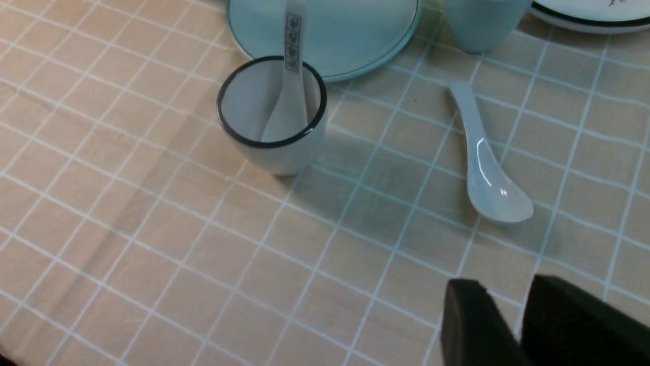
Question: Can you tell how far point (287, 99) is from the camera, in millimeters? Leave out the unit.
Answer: 354

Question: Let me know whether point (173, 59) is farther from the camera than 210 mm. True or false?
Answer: true

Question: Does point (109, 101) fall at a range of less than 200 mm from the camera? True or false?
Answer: false

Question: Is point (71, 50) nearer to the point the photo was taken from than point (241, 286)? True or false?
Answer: false

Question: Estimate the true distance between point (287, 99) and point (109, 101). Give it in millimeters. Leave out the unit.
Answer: 189

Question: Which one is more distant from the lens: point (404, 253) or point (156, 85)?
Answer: point (156, 85)

